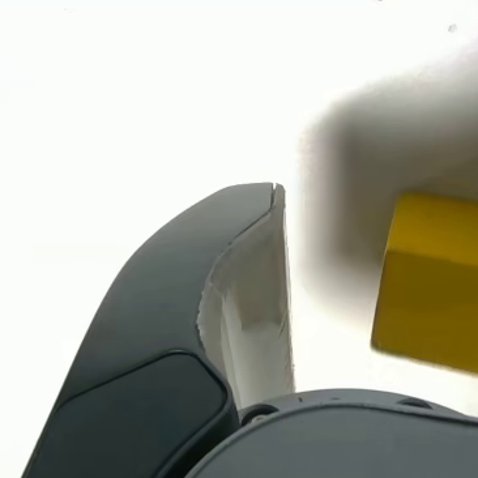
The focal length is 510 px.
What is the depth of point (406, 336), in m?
0.158
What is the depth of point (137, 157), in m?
0.202
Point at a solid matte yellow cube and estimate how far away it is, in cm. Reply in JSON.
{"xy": [459, 268], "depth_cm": 14.3}
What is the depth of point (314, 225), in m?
0.195
